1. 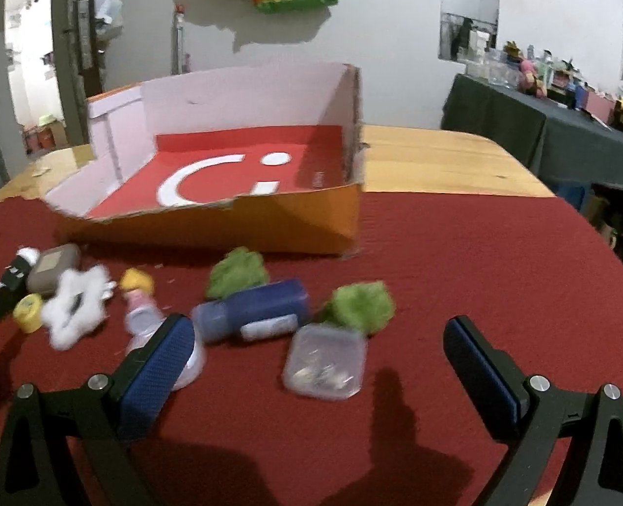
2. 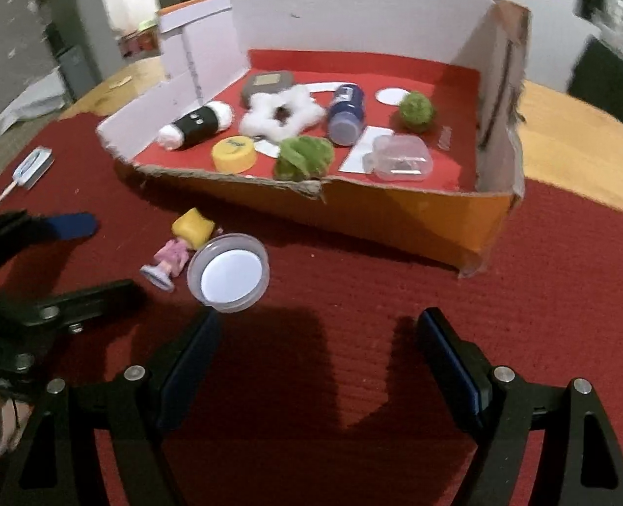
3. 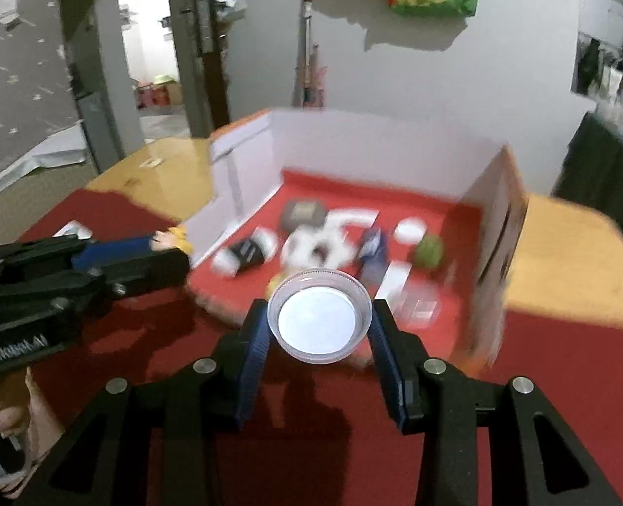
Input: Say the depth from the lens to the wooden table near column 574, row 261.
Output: 0.274 m
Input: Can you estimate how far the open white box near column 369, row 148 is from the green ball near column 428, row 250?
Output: 0.137 m
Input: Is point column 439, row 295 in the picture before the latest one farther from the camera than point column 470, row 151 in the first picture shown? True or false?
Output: false
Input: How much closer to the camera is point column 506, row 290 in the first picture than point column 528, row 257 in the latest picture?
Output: 0.107 m
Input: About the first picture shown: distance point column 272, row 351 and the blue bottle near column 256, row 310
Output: 0.031 m
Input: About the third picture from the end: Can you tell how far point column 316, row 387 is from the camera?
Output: 0.134 m
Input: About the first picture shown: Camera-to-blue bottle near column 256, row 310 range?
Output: 0.145 m
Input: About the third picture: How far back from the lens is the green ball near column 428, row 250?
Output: 0.269 m
